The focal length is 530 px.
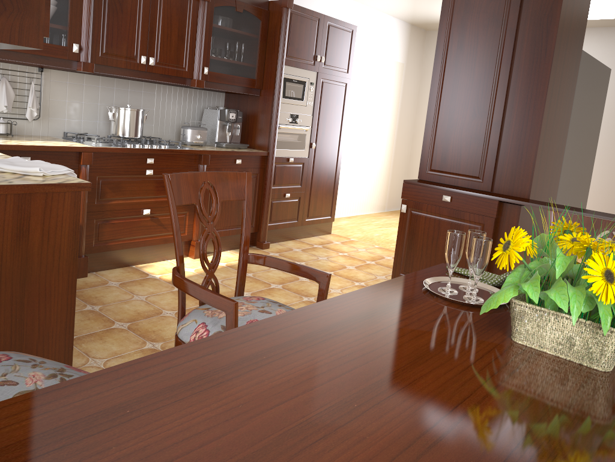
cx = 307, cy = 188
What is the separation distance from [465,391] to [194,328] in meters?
0.81

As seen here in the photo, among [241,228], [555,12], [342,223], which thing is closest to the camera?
[241,228]

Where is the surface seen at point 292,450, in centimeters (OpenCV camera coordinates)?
(-2, 30, 61)

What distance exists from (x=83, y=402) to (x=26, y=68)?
3.31 metres

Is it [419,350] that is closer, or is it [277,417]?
[277,417]

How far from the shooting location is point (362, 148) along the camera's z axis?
6.46 metres

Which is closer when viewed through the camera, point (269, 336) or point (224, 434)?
point (224, 434)

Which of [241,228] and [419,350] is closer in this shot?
[419,350]

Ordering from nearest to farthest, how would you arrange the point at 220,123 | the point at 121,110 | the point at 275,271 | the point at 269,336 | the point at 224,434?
the point at 224,434
the point at 269,336
the point at 121,110
the point at 275,271
the point at 220,123

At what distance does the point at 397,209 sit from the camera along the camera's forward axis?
24.2ft

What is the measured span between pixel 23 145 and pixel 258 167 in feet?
6.08

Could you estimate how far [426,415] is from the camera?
2.34 feet

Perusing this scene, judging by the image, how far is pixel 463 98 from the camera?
10.9 feet

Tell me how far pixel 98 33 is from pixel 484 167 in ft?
8.24

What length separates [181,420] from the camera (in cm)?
64

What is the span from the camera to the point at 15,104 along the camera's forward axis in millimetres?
3400

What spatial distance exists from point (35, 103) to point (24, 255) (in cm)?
195

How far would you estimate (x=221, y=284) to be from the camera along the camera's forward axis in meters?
3.44

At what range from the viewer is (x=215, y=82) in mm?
4035

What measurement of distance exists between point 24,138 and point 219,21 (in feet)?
5.19

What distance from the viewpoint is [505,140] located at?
3192mm

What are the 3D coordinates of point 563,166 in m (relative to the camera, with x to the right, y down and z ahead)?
(1.71, -0.14, 3.55)

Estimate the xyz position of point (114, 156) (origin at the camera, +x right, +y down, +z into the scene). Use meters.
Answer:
(-1.22, -0.20, 3.35)
